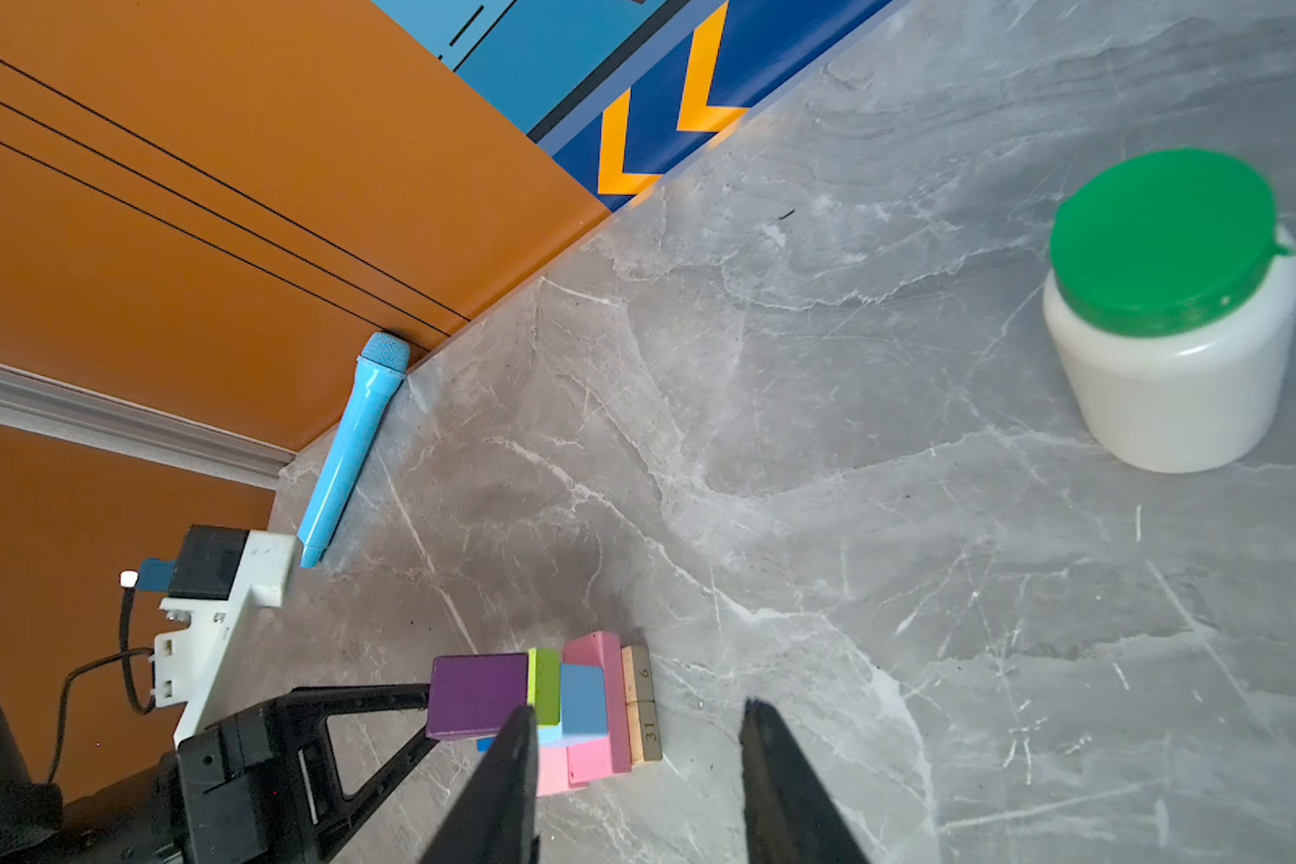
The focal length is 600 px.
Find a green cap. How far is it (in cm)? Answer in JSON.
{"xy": [1163, 247], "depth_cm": 13.4}
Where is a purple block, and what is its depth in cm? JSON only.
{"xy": [480, 685], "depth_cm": 26.0}
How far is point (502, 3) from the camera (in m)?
0.371
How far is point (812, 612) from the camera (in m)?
0.266
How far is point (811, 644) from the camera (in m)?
0.261
